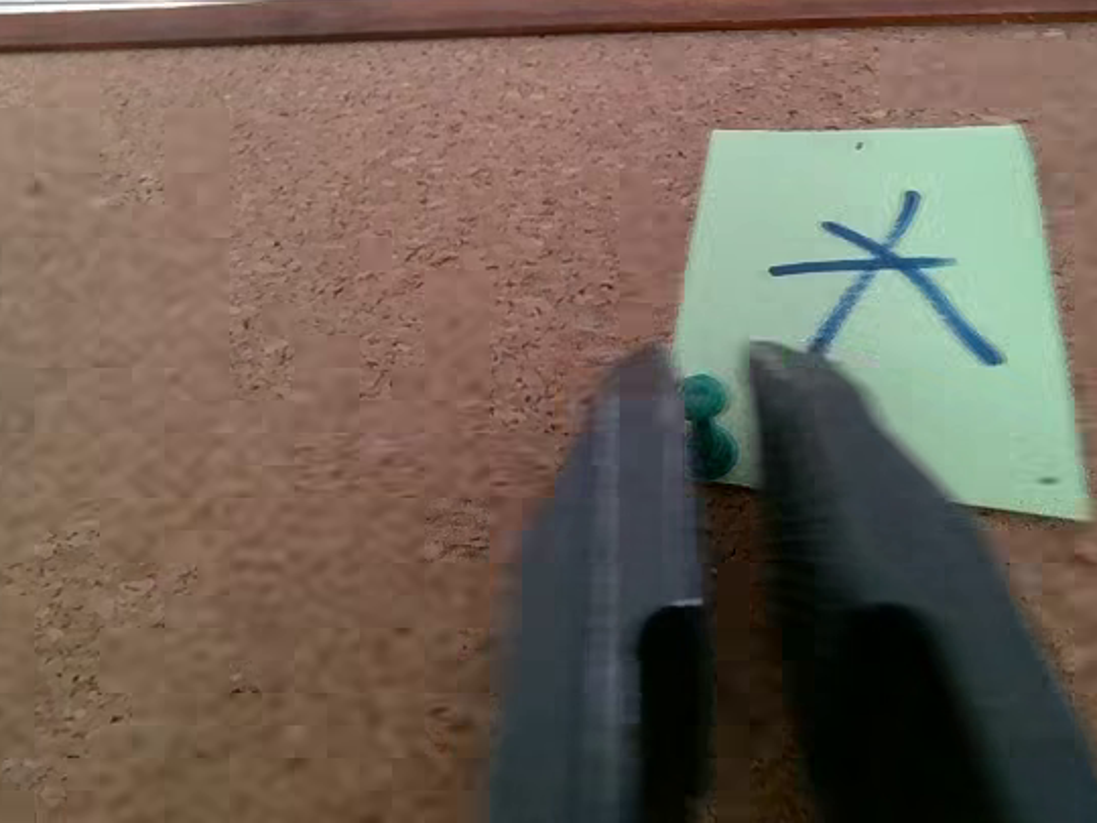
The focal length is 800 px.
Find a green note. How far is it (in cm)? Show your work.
Location: (884, 315)
Endpoints: (674, 330), (1058, 322)
Apparent size = sqrt((1058 - 674)^2 + (330 - 322)^2) = 384 px
Actual size: about 5.5 cm
Distance from the camera = focal length * actual size / apparent size = 800 * 5.5 / 384 = 11.5 cm
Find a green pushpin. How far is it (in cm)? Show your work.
Location: (705, 427)
Endpoints: (702, 375), (719, 479)
Apparent size = sqrt((719 - 702)^2 + (479 - 375)^2) = 105 px
Actual size: about 1.4 cm
Distance from the camera = focal length * actual size / apparent size = 800 * 1.4 / 105 = 10.7 cm
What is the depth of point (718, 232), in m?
0.134
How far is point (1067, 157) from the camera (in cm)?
13.4
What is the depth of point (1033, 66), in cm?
15.2
